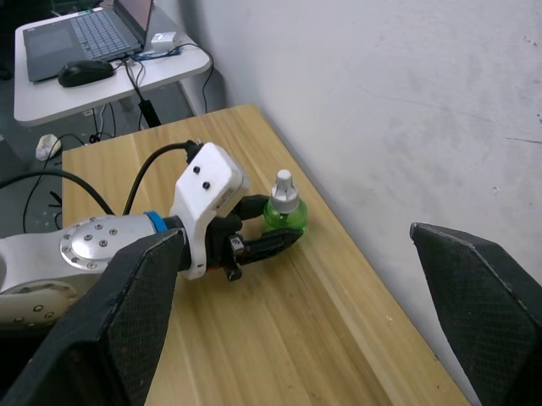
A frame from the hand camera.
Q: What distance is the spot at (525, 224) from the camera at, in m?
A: 0.186 metres
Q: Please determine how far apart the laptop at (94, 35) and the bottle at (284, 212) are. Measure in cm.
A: 87.0 centimetres
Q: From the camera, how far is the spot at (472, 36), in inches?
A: 7.0 inches
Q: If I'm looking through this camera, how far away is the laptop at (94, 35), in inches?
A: 34.2 inches
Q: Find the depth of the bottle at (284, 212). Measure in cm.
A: 31.4 centimetres
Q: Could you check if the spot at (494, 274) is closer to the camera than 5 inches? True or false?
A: True
